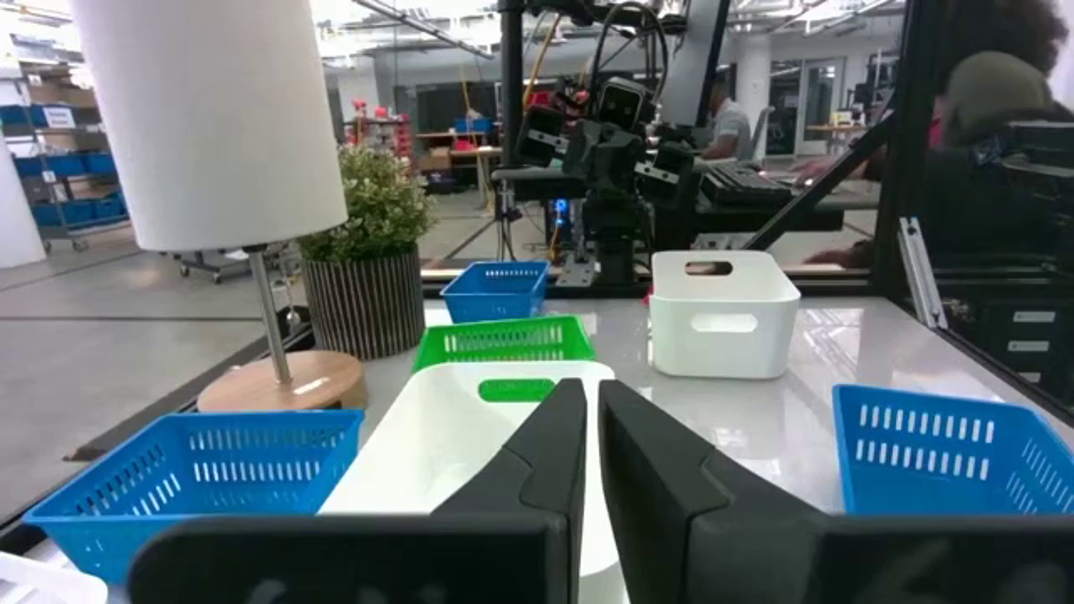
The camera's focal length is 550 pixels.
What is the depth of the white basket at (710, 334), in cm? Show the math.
Real size ≈ 13.7 cm
Opposite edges: (651, 315), (794, 315)
Size in pixels = 794 - 651 = 143 px
Distance from the camera = focal length * real size / size in pixels = 550 * 13.7 / 143 = 52.7 cm
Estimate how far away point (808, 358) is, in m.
0.588
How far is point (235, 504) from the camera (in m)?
0.402
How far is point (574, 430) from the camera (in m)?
0.080
